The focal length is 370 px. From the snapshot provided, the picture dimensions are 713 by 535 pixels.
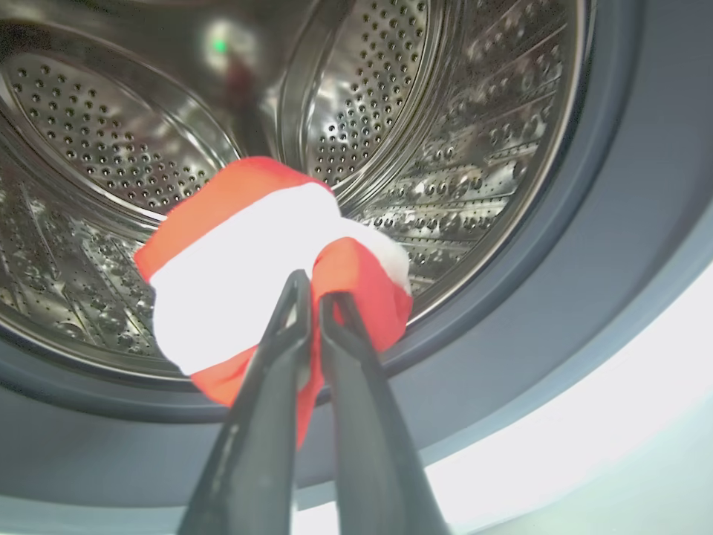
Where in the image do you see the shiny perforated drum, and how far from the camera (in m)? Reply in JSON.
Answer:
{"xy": [93, 149], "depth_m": 0.393}

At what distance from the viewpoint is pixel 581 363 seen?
203mm

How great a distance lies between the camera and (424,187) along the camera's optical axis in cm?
47.9

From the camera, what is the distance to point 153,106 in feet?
1.266

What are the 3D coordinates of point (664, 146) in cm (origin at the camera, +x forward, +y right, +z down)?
(13.6, 11.0, -4.4)

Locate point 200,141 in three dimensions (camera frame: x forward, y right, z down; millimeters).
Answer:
(429, -190, -154)

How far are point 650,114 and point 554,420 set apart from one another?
0.639ft

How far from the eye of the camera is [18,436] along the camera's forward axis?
0.482 ft

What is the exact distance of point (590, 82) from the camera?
155 millimetres

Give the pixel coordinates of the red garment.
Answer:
(242, 244)

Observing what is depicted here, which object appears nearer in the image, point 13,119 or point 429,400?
point 429,400

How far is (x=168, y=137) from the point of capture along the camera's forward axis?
415 millimetres

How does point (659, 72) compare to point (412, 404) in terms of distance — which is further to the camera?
point (412, 404)

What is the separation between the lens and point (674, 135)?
13.1 cm

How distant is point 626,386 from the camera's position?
0.775 ft

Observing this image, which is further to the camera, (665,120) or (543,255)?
(543,255)

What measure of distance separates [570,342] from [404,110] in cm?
39.7

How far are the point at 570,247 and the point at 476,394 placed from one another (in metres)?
0.094

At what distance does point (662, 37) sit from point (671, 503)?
2.191 feet
